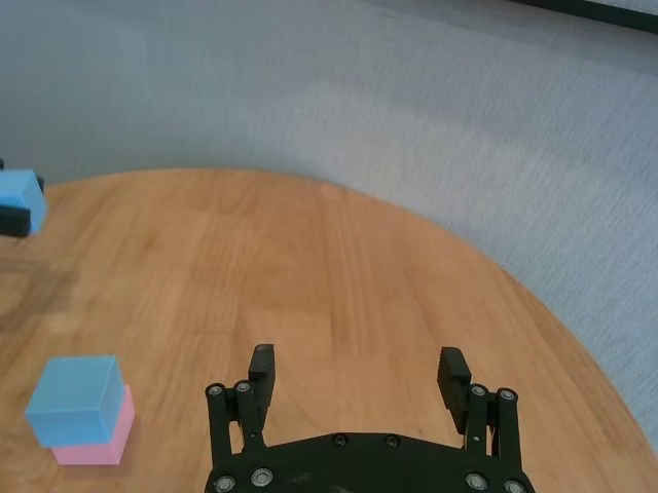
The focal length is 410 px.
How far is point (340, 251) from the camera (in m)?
0.416
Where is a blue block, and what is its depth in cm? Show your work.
Position in the image: (74, 406)
Edge pixels: (74, 356), (74, 445)
Span in pixels = 445 - 356 = 89 px
Physical span ~ 4.1 cm
Depth = focal length * physical span / span in pixels = 410 * 4.1 / 89 = 18.9 cm
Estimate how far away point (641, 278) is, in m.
0.433
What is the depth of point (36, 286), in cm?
30.8
